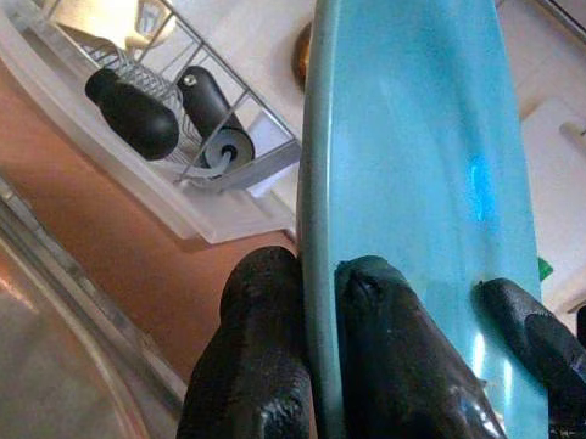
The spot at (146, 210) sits 0.37 metres from the camera.
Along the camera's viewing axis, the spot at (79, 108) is 0.36 metres out.
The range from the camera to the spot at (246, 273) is 0.08 metres.
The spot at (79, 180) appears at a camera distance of 0.32 metres.
